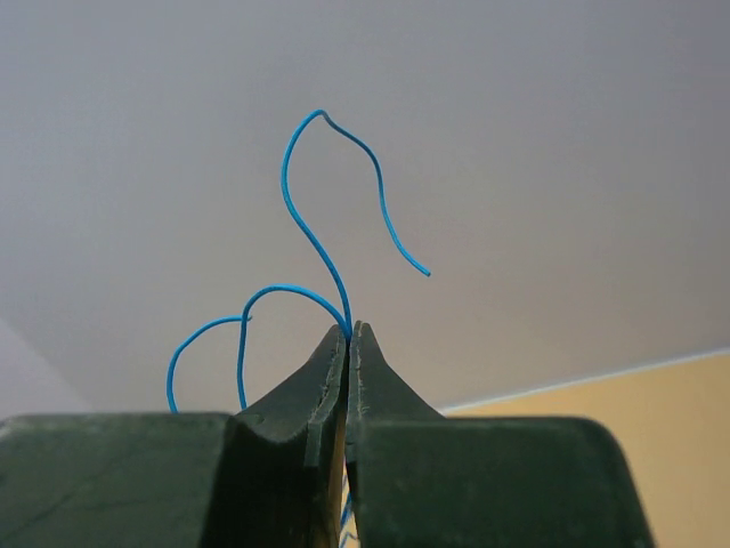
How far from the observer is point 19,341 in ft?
2.48

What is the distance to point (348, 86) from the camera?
516 mm

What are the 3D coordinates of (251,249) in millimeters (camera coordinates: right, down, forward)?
(-167, -40, 653)

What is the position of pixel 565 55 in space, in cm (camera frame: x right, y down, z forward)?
(21.6, -24.2, 48.8)

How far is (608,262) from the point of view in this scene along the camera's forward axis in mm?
617

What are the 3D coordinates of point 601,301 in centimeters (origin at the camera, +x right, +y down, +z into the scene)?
(34.0, 3.6, 65.0)

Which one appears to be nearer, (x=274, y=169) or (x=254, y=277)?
(x=274, y=169)

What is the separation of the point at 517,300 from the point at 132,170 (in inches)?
22.33

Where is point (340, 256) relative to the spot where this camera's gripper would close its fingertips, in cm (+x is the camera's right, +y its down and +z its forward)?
(-3.3, -4.9, 50.2)

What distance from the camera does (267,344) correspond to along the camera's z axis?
2.465 feet

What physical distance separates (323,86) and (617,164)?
36.8 centimetres

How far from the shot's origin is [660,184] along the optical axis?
555 mm

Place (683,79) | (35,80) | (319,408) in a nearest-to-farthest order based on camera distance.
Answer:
(319,408), (683,79), (35,80)

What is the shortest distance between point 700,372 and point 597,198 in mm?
339

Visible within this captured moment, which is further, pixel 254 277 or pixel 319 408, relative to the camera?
pixel 254 277

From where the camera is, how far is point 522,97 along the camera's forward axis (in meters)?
0.51

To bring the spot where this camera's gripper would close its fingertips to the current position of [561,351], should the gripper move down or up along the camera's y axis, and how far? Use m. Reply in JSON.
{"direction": "down", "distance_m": 0.096}

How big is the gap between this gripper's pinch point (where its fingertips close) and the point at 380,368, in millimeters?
47

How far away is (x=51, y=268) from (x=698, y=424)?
3.231 feet

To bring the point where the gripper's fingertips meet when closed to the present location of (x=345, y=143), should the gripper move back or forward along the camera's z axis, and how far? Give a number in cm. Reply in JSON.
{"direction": "forward", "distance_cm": 40.7}

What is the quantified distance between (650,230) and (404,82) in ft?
1.23

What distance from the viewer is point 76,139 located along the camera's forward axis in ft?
1.90

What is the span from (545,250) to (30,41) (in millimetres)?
683

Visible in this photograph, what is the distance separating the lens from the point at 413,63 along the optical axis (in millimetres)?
500

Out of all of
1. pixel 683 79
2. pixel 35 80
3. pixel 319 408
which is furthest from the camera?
pixel 35 80

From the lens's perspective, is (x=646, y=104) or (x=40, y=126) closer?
(x=646, y=104)

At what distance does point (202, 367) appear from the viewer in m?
0.80
